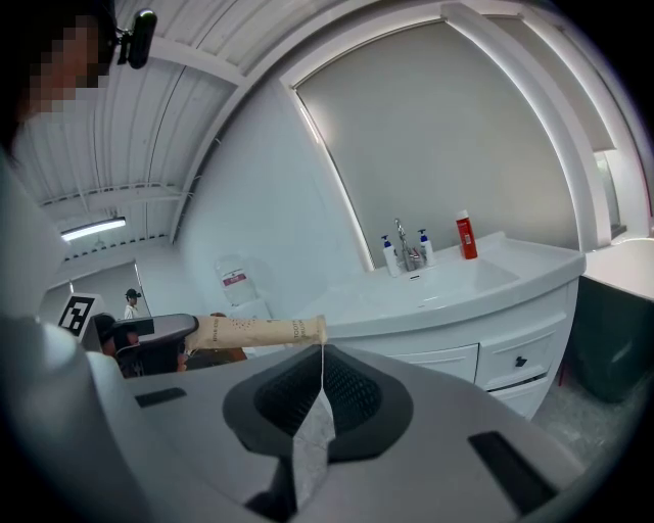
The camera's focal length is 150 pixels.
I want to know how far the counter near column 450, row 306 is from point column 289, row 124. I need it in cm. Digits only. 137.0
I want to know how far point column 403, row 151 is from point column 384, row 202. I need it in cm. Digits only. 34.3
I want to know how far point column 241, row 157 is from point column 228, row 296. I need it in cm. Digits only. 125.5
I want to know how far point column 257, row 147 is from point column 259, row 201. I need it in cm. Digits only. 47.8
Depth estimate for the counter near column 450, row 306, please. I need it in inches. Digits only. 12.0
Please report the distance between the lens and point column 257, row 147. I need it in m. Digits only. 1.037
